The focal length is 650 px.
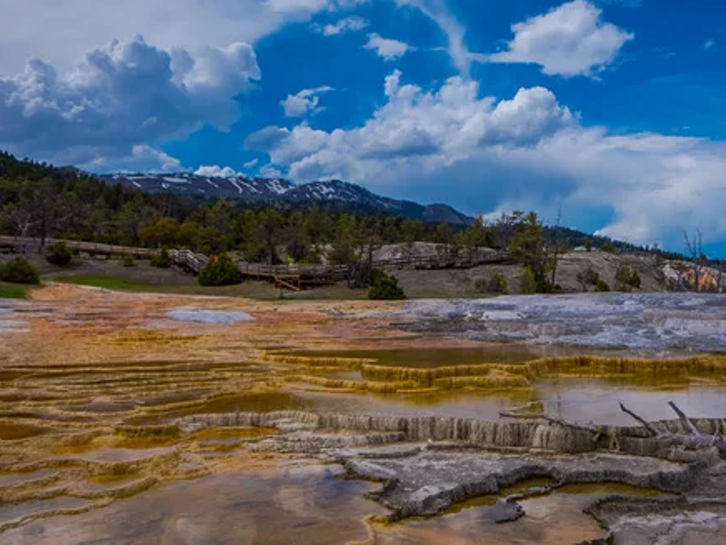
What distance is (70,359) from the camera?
17.5m

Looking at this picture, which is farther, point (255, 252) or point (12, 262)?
point (255, 252)

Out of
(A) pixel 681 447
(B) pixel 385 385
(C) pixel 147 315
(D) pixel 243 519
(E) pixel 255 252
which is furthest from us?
(E) pixel 255 252

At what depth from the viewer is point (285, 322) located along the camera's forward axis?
27418 millimetres

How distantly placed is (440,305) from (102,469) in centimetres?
2641

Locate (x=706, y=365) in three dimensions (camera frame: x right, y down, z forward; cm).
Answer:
(853, 232, 1572)

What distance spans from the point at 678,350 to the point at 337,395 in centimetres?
1105

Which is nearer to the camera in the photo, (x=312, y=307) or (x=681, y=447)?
(x=681, y=447)

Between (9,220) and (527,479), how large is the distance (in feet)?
219

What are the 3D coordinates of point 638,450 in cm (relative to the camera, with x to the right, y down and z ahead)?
(371, 240, 860)

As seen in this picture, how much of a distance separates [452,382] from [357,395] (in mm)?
2337

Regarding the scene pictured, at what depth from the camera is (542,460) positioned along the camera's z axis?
8.33 meters

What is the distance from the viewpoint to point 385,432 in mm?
9951

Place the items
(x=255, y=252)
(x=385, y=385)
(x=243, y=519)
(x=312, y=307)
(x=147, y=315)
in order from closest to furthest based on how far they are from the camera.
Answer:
(x=243, y=519), (x=385, y=385), (x=147, y=315), (x=312, y=307), (x=255, y=252)

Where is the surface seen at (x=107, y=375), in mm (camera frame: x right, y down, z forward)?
(-5685, 2307, 15115)

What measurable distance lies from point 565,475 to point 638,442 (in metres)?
1.67

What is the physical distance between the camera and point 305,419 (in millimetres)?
10636

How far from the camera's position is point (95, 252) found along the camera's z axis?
174ft

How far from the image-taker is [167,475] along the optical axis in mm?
8132

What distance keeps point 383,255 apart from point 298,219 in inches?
623

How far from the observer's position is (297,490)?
7495 millimetres

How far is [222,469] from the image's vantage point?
834cm
